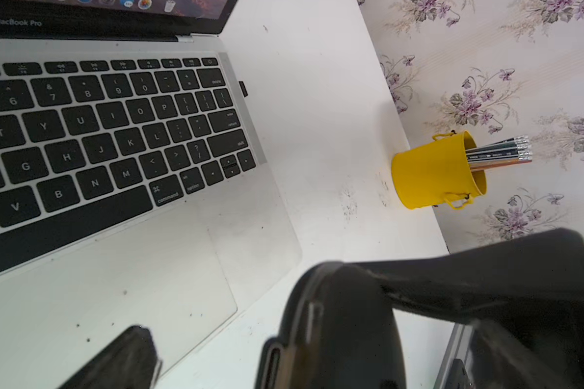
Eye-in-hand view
how far left-right is the laptop relative to the hand
[centimetres]
14.1 cm left.

How far ahead of the fingertips, along the approach axis, is the laptop, in centimetres?
9.3 cm.

